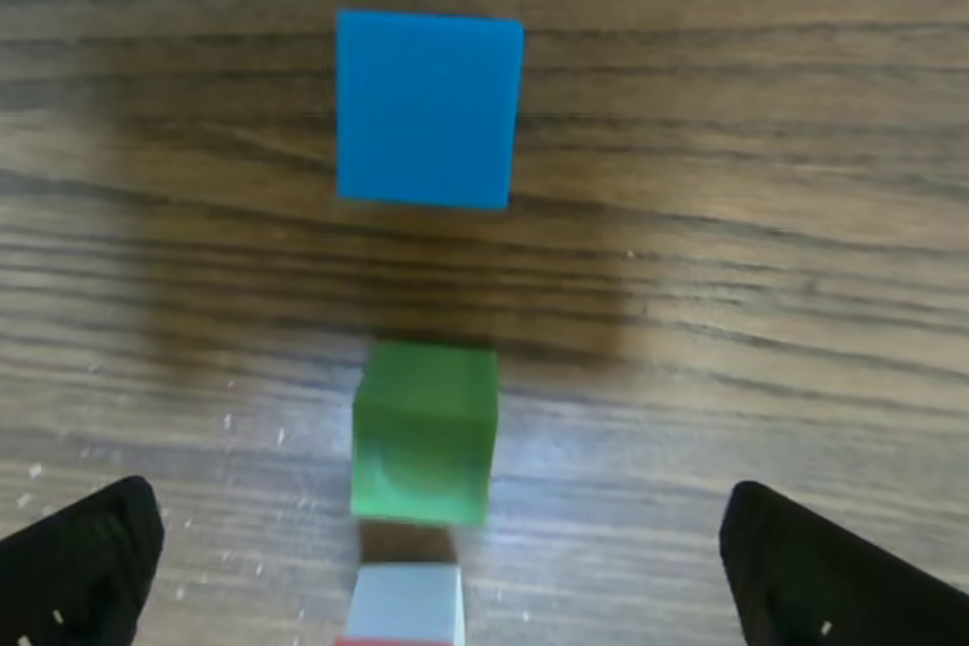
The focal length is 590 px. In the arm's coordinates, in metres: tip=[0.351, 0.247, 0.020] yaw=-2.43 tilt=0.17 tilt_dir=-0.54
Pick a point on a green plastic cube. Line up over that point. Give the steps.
Green plastic cube: at (427, 431)
Going straight down, the gripper lands at: (445, 482)
Gap right in the picture ~ -0.003 m
Gap up in the picture ~ 0.010 m
Picture right, in the arm's axes = (cos(yaw), sin(yaw)) = (cos(-2.43), sin(-2.43)) = (-0.757, -0.653)
Picture up, in the arm's axes = (-sin(yaw), cos(yaw)) = (0.653, -0.757)
Move = gap right * picture right + gap up * picture up = -0.003 * (-0.757, -0.653) + 0.010 * (0.653, -0.757) = (0.009, -0.006) m
Target = tip + move = (0.351, 0.247) + (0.009, -0.006) = (0.360, 0.241) m
Length of the move = sqrt(0.009**2 + (-0.006)**2) = 0.011 m
Already lined up (within 0.02 m)? 0.011 < 0.02, so yes
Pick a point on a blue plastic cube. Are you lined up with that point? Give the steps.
Blue plastic cube: at (427, 108)
Going straight down, the gripper lands at: (445, 482)
Gap right in the picture ~ -0.003 m
Gap up in the picture ~ 0.064 m
Picture right, in the arm's axes = (cos(yaw), sin(yaw)) = (cos(-2.43), sin(-2.43)) = (-0.757, -0.653)
Picture up, in the arm's axes = (-sin(yaw), cos(yaw)) = (0.653, -0.757)
Move = gap right * picture right + gap up * picture up = -0.003 * (-0.757, -0.653) + 0.064 * (0.653, -0.757) = (0.044, -0.046) m
Target = tip + move = (0.351, 0.247) + (0.044, -0.046) = (0.395, 0.201) m
Length of the move = sqrt(0.044**2 + (-0.046)**2) = 0.064 m
Lined up (within 0.02 m)? 0.064 >= 0.02, so no
